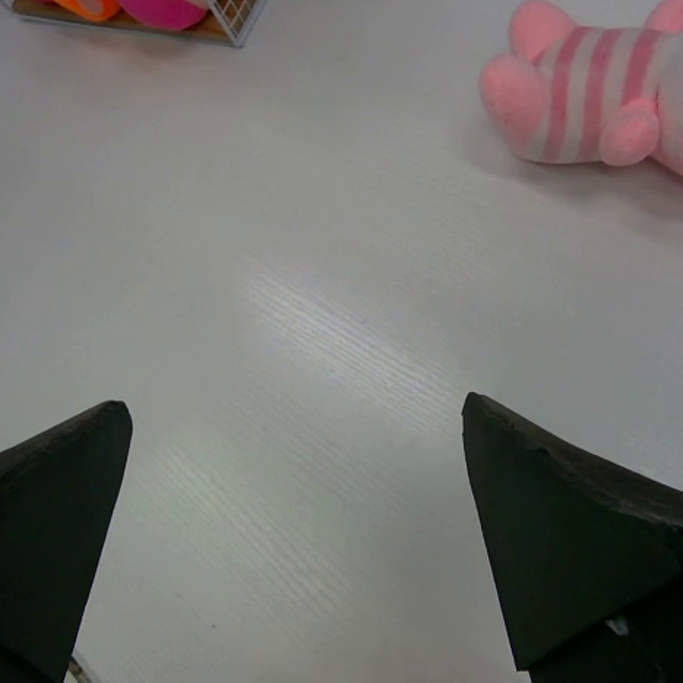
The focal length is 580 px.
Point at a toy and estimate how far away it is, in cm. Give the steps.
Pixel: (160, 3)
Edges: (122, 5), (208, 5)
Size in the image = 208 − 122 = 86 px
Real size ≈ 6.7 cm
Depth = focal length × real size / size in the image = 580 × 6.7 / 86 = 45.2 cm
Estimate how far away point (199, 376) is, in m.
0.41
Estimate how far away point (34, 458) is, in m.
0.10
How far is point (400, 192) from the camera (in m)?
0.39
